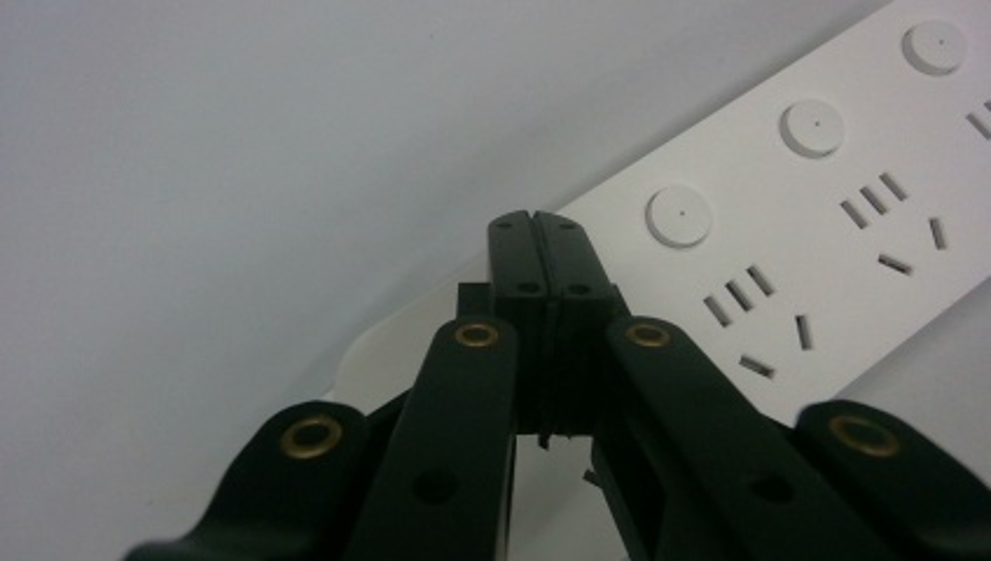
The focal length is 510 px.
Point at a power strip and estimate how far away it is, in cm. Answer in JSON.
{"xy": [807, 220], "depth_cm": 11.9}
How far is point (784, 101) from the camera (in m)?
0.13
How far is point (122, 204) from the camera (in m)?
0.15
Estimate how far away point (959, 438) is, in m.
0.14
